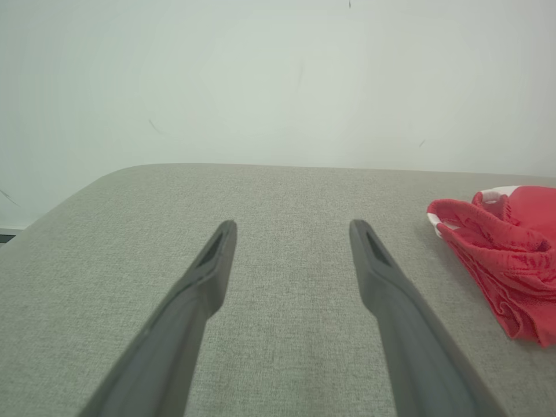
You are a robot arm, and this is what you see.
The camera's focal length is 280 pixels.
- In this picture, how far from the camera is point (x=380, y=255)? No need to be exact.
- 9 cm
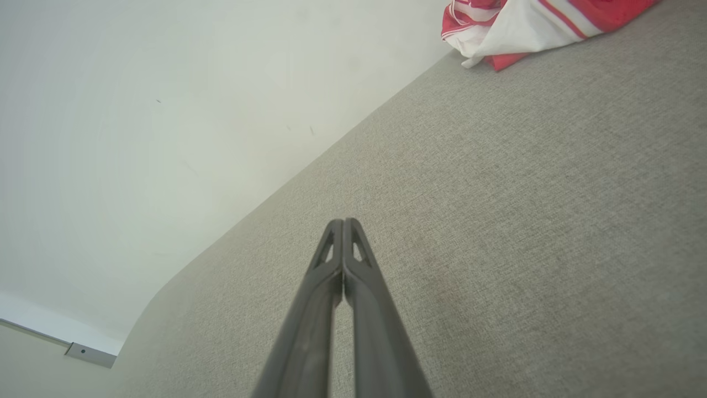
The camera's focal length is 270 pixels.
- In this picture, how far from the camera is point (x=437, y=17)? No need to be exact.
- 49 cm
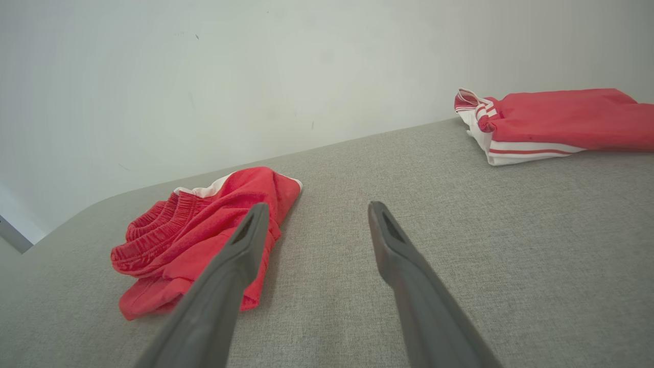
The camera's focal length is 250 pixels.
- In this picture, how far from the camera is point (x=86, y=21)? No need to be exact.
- 53 cm
